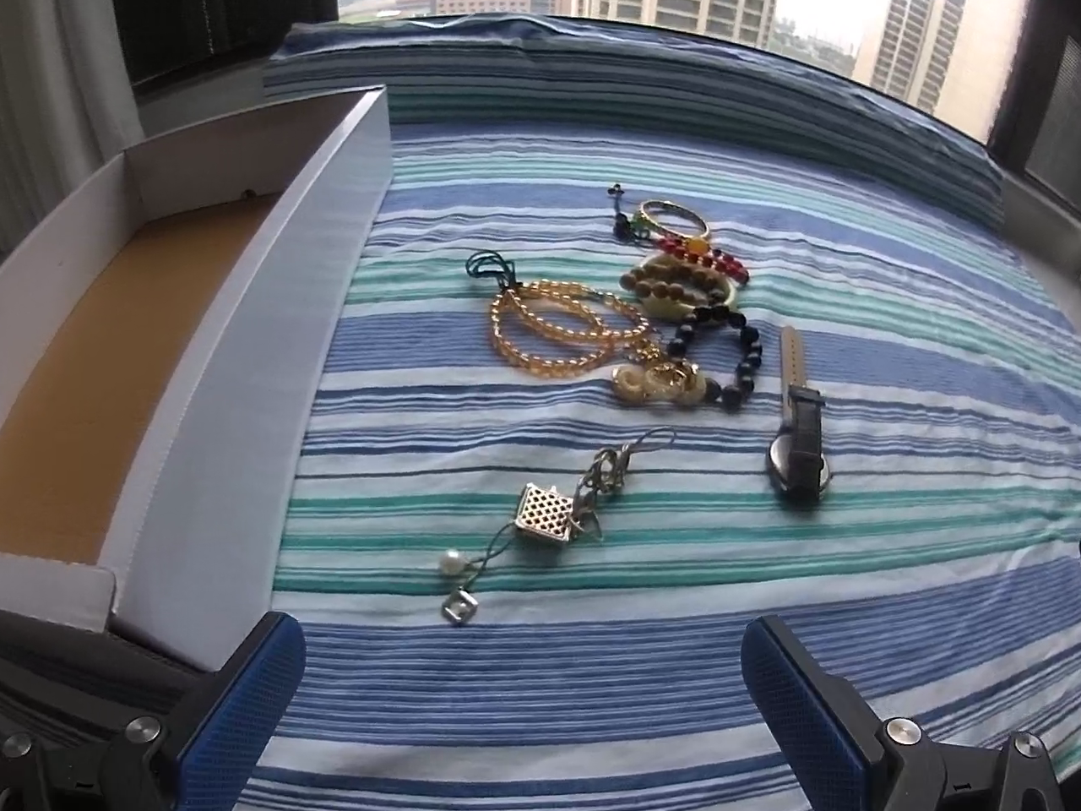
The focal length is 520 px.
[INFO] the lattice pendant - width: 0.024 m
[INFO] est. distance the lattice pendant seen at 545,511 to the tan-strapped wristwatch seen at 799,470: 0.135 m
